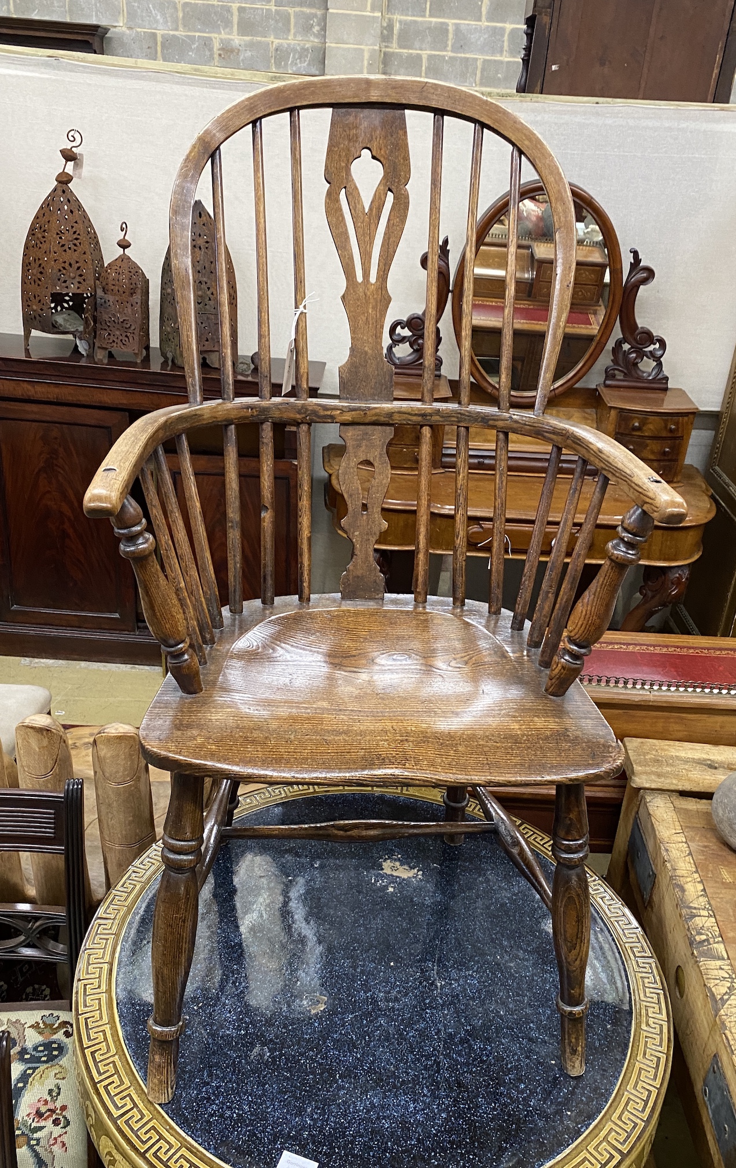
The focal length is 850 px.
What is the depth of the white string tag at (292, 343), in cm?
149.5
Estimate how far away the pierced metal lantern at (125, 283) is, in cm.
210.4
